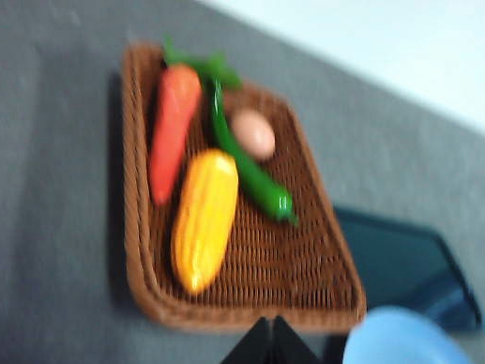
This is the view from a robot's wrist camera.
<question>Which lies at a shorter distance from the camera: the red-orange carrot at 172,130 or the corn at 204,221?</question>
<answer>The corn is nearer the lens.</answer>
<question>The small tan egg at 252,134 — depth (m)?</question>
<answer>Approximately 0.450 metres.</answer>
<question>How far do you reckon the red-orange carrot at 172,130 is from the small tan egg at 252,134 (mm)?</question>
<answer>roughly 102 millimetres</answer>
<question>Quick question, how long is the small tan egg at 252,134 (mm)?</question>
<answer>Best guess, 66 millimetres.</answer>
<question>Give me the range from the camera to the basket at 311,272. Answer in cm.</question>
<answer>The basket at 311,272 sits about 38.9 centimetres away.</answer>
